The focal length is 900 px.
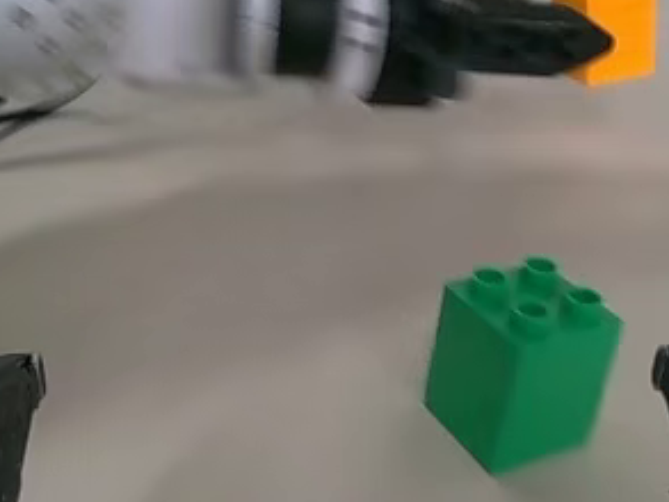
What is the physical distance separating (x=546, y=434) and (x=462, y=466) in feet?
0.07

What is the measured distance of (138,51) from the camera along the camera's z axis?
29.3cm

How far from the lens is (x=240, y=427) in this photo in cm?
22.3

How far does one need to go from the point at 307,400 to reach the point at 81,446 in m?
0.06

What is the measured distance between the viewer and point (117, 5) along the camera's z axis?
285 millimetres

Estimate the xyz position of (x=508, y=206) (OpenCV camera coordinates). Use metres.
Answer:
(0.066, -0.017, 0.351)

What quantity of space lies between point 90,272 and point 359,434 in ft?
0.36

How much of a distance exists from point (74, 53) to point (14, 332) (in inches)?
3.51

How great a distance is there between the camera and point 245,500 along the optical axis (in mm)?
201

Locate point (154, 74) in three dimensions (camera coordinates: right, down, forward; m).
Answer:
(-0.060, -0.058, 0.299)

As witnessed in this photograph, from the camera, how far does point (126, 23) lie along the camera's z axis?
0.947 feet

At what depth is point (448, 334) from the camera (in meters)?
0.22

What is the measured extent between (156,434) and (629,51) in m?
0.26

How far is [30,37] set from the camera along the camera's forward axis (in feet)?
0.89

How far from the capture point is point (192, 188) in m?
0.34

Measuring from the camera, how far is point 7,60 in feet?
0.90

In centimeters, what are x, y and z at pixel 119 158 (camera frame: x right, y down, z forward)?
(-8.6, -3.7, 36.0)
